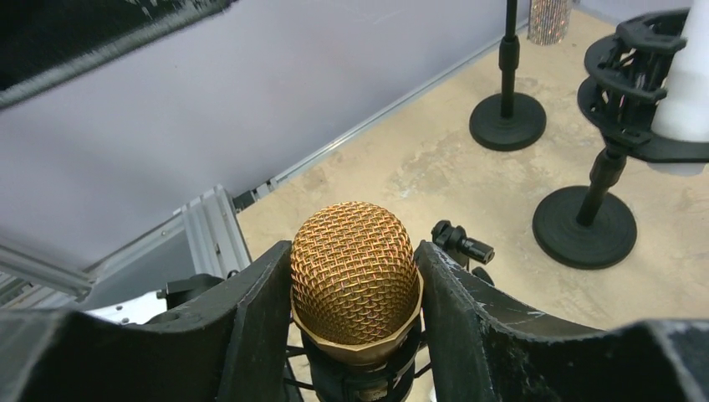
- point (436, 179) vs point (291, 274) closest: Point (291, 274)
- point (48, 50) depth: 0.099 meters
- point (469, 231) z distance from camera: 0.485 meters
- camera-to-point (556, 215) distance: 0.444 meters
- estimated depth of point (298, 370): 0.458 meters
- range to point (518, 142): 0.518 meters
